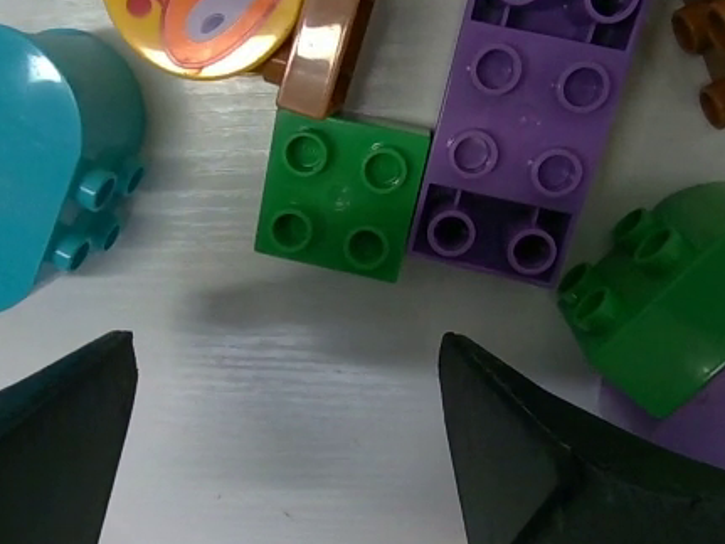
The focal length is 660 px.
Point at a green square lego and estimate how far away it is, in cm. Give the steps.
Position in the image: (342, 177)
Opposite edges: (266, 178), (415, 207)
Span in the image = √((415 - 266)² + (207 - 178)²) = 152 px
Real span ≈ 3.1 cm
Distance from the camera = focal length × real span / span in the image = 660 × 3.1 / 152 = 13.5 cm
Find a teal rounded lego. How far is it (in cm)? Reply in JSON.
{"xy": [17, 165], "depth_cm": 13.2}
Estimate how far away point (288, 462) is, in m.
0.18
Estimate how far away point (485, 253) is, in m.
0.14
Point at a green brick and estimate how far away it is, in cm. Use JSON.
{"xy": [709, 270], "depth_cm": 11.6}
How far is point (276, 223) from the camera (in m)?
0.14
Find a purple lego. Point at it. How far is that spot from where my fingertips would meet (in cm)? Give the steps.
Where the fingertips would meet: at (284, 351), depth ≈ 14.9 cm
Purple lego: at (555, 10), depth ≈ 12.1 cm
Ahead = object depth - fingertip depth = 12.1 - 14.9 = -2.8 cm
Right of the fingertips ≈ 5.1 cm
Down from the fingertips ≈ -6.6 cm
Total distance = √(ahead² + right² + down²) = √((-2.8)² + 5.1² + (-6.6)²) = 8.8 cm
